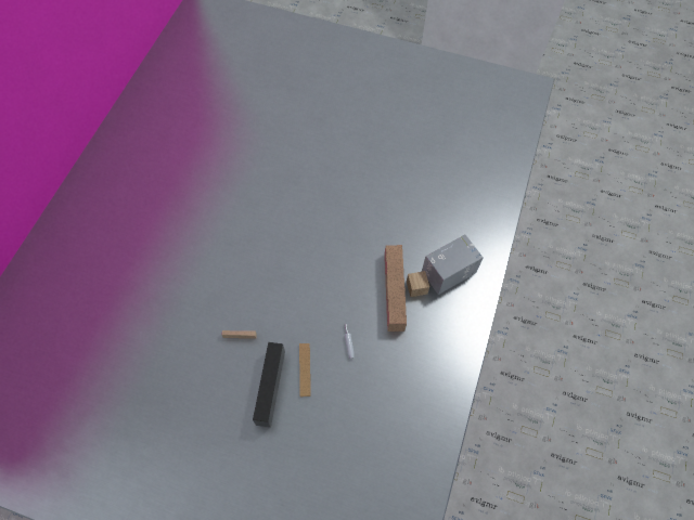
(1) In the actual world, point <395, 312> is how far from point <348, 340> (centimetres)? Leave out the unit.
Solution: 8.5
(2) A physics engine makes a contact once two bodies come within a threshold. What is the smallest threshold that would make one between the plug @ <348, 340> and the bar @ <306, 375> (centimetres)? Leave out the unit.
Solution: 5.6
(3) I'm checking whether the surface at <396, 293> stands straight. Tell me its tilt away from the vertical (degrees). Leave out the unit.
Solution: 90
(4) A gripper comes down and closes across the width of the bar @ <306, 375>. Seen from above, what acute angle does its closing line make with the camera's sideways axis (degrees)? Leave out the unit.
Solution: 3
